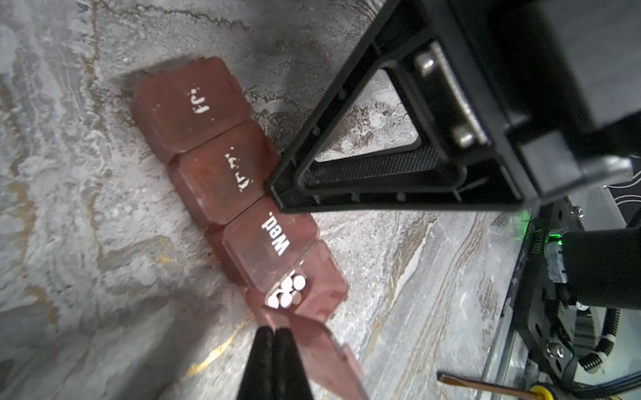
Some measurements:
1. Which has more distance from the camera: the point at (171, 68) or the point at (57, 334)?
the point at (171, 68)
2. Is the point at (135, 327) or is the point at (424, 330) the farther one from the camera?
the point at (424, 330)
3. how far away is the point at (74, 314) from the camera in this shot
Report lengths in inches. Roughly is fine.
4 inches
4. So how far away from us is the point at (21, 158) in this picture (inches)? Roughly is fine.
3 inches
